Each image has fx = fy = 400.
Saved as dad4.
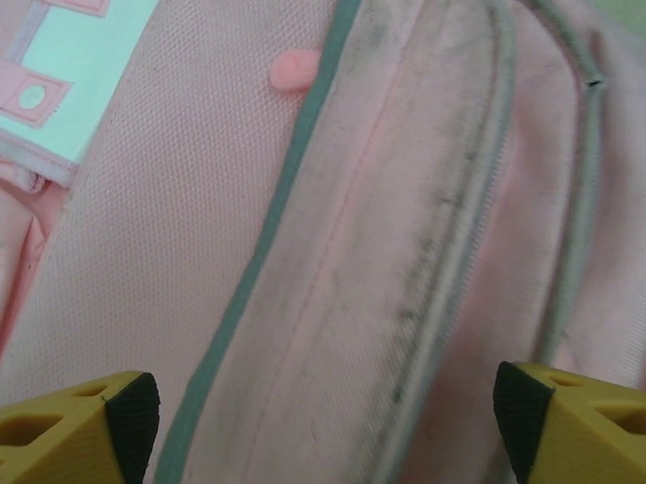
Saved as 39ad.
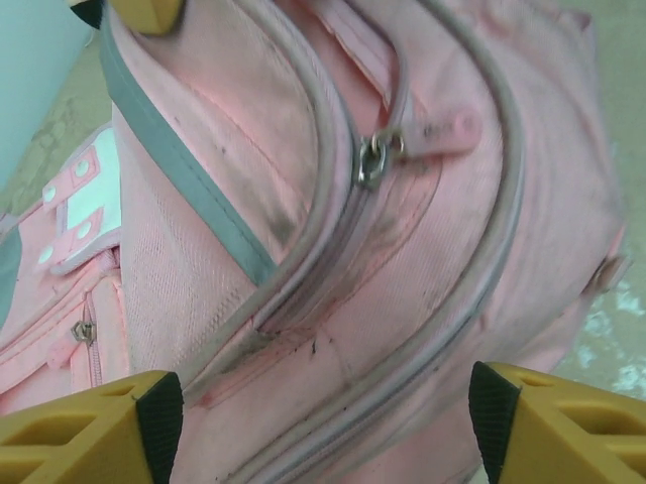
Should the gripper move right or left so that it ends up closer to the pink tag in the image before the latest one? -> left
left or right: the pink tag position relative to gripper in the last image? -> left
